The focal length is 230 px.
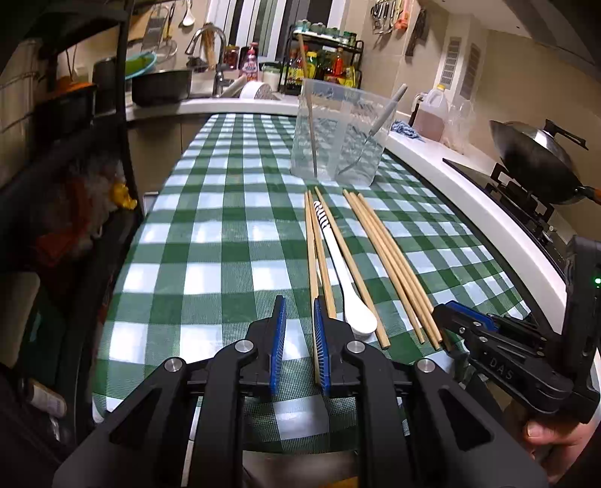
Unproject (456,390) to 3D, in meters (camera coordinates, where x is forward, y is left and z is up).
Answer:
(0.050, -0.050, -0.047)

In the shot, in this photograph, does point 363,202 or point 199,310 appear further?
point 363,202

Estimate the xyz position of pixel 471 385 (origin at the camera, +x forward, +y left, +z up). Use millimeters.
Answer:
(88, -101, -83)

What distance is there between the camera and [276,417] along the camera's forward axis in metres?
0.109

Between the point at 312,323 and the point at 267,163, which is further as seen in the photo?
the point at 267,163

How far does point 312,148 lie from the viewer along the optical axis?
0.321 metres

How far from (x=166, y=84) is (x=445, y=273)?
2.658ft

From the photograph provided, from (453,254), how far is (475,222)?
4.53 inches

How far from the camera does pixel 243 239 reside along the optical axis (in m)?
0.221

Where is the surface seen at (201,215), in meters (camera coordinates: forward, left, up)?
(0.239, 0.110, 0.032)

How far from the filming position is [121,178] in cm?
63.7

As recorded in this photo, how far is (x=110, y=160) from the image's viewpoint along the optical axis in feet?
1.898

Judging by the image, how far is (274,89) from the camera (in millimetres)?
1020

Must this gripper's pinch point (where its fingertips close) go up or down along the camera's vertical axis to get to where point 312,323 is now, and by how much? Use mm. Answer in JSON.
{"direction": "down", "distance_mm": 24}

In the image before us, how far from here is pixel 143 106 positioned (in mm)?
520

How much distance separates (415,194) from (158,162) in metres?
0.825

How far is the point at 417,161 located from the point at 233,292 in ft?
1.545

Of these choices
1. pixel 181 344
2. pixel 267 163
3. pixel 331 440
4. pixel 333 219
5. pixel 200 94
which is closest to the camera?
pixel 331 440

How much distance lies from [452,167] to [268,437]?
0.596m

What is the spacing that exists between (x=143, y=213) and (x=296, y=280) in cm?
87.1

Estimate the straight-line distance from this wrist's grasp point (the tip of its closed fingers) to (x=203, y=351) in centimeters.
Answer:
7.4

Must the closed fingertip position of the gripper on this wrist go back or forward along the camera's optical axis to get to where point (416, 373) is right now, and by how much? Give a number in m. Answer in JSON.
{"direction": "back", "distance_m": 0.068}

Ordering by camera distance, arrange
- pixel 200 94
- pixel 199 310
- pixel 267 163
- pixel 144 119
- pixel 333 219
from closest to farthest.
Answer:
pixel 199 310 → pixel 333 219 → pixel 267 163 → pixel 144 119 → pixel 200 94

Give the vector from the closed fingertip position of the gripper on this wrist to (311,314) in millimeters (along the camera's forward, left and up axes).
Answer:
(39, -8, -18)

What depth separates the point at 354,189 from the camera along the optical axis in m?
0.350

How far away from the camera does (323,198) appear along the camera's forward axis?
305 mm

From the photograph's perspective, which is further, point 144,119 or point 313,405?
point 144,119
